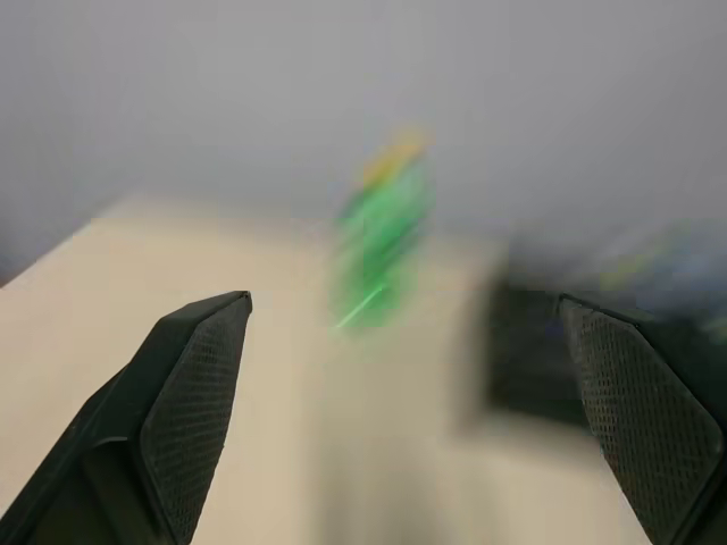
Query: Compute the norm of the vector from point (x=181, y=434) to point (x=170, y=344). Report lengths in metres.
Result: 0.014 m
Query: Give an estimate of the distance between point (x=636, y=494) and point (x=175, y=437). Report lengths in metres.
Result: 0.074 m
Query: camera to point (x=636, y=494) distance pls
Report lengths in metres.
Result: 0.073 m
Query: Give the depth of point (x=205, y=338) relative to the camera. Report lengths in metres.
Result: 0.075 m
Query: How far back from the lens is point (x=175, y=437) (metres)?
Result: 0.065 m
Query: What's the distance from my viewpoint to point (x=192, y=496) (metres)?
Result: 0.070 m
